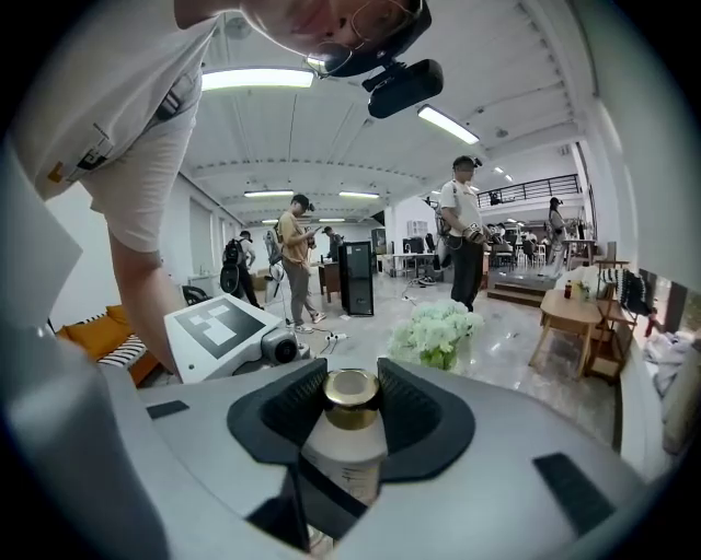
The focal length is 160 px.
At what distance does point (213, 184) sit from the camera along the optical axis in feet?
9.831

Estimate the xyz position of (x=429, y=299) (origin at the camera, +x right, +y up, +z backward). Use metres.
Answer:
(1.410, -0.415, -2.851)

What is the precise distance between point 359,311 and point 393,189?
4.182 m

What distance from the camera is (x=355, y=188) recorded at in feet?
14.923

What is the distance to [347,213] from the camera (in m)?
5.319

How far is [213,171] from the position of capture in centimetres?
241.0

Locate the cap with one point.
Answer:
[351, 397]

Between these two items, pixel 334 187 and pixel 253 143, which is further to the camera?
pixel 334 187

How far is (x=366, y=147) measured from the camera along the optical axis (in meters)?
2.665

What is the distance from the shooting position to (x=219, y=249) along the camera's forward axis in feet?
14.138

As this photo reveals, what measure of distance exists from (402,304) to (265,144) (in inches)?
145.09

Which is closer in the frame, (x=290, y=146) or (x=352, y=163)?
(x=290, y=146)

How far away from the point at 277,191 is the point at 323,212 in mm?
1861

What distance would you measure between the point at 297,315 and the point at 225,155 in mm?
3194

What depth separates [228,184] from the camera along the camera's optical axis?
322.6 centimetres

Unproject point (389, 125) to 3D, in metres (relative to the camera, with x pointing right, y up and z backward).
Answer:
(0.579, 2.422, -2.048)

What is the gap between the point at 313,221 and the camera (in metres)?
5.409

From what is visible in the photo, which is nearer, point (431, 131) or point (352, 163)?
point (431, 131)
